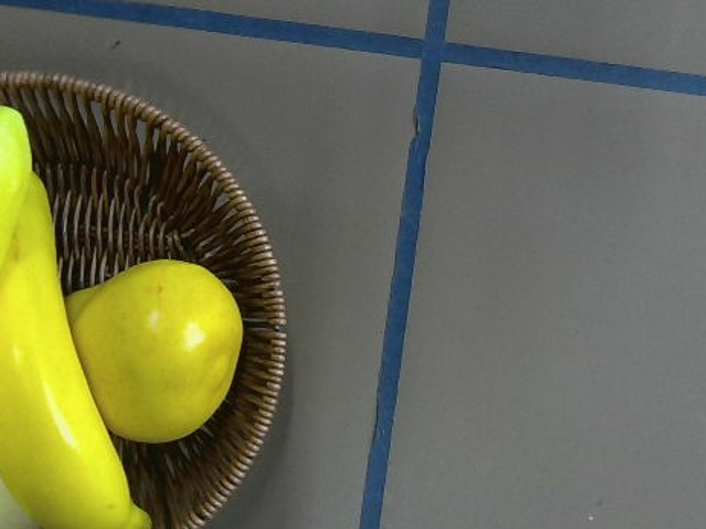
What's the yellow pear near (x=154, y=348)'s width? 6.4 centimetres
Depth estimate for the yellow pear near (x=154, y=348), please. 27.7 centimetres
